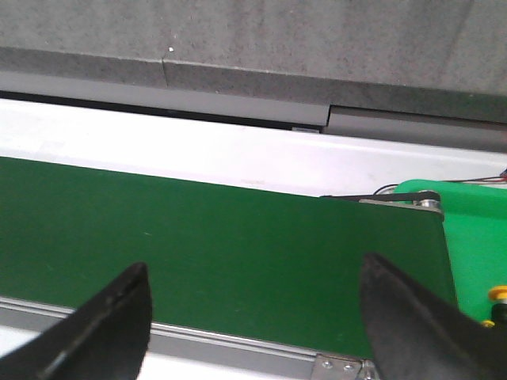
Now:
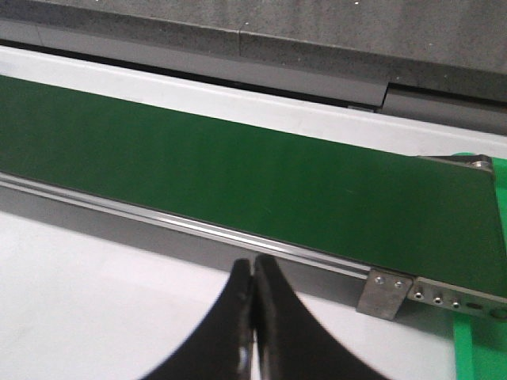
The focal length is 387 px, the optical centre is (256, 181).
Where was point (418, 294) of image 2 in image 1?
[369, 378]
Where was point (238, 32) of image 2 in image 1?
[161, 62]
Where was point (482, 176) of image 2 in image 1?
[431, 218]
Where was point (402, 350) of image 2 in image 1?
out of view
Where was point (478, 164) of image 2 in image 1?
[426, 203]
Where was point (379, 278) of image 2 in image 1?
[327, 363]
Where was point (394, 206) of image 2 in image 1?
[339, 268]
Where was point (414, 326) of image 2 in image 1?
out of view
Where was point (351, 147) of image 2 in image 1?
[291, 196]
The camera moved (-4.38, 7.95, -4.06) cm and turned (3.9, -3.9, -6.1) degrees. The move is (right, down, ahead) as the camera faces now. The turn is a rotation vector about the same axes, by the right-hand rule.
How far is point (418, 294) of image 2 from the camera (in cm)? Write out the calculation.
Match in image 1: (369, 378)
Lens distortion: small
With the camera's turn undone = (369, 378) rotated by (-3.9, 3.9, 6.1) degrees = (379, 430)
Parallax in y = 430 - 294 = 136 px
Pixels from centre = 430 - 181 = 249 px
Depth = (focal length · move down - pixels from centre · move ahead) / parallax = (387 · 7.95 - 249 · (-4.06)) / 136 = (3076.65 - (-1010.94)) / 136 = 4087.59 / 136 = 30.1 cm
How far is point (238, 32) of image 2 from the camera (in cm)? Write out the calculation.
Match in image 1: (161, 62)
Lens distortion: small
With the camera's turn undone = (161, 62) rotated by (-3.9, 3.9, 6.1) degrees = (201, 84)
Parallax in y = 84 - 32 = 52 px
Pixels from centre = 84 - 181 = -97 px
Depth = (focal length · move down - pixels from centre · move ahead) / parallax = (387 · 7.95 - (-97) · (-4.06)) / 52 = (3076.65 - 393.82) / 52 = 2682.83 / 52 = 51.6 cm
